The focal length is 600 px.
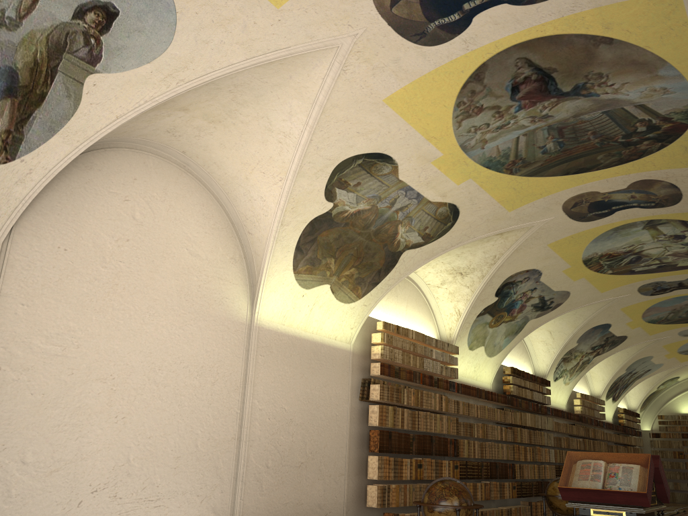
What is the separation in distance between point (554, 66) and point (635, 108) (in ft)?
6.13

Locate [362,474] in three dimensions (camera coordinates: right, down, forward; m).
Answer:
(0.42, 4.62, 13.50)

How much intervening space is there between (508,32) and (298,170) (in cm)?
398

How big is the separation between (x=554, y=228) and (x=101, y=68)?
11.0 m

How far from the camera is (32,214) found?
826cm

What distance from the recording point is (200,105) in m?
9.10

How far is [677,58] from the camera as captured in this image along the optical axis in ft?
27.4

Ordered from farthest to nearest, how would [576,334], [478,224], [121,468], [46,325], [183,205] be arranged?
[576,334] → [478,224] → [183,205] → [121,468] → [46,325]

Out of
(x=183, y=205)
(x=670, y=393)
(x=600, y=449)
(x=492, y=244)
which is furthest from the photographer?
(x=670, y=393)

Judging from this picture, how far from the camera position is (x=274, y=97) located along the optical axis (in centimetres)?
923

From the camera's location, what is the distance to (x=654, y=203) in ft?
44.2

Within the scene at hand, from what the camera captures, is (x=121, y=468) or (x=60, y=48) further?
(x=121, y=468)

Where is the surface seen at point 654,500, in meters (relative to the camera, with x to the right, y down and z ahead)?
(4.84, 3.60, 9.28)

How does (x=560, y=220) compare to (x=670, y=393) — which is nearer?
(x=560, y=220)

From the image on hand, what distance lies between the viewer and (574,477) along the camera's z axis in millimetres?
9236

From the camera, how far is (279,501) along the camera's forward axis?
11148 mm

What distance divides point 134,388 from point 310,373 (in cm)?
411

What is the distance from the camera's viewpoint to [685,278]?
1862 cm

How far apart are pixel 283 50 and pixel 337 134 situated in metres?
2.01

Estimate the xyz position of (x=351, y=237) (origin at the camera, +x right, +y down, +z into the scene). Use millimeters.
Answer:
(158, -664, 12208)

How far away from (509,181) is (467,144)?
1.86 m

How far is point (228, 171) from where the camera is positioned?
1064cm
